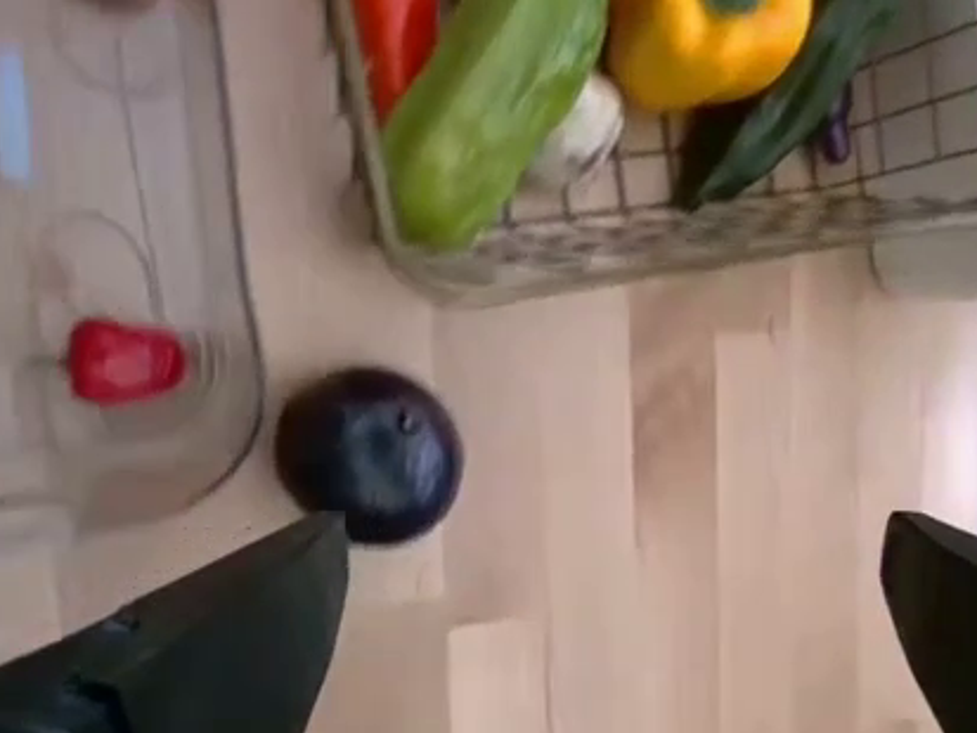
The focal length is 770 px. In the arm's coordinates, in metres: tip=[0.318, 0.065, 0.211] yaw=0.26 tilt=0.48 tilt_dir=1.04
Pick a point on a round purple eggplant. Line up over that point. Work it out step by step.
Round purple eggplant: at (370, 450)
Spot straight below the gripper: (413, 470)
Gap right in the image ≈ -0.015 m
Gap up in the image ≈ 0.007 m
Image right, in the arm's axes = (cos(yaw), sin(yaw)) = (cos(0.26), sin(0.26)) = (0.966, 0.257)
Image up, in the arm's axes = (-sin(yaw), cos(yaw)) = (-0.257, 0.966)
Move = gap right × image right + gap up × image up = -0.015 × (0.966, 0.257) + 0.007 × (-0.257, 0.966) = (-0.016, 0.003) m
Goal = tip + move = (0.318, 0.065) + (-0.016, 0.003) = (0.302, 0.068) m
Distance to move = √((-0.016)² + 0.003²) = 0.016 m
Already lined up (within 0.02 m)? 0.016 < 0.02, so yes
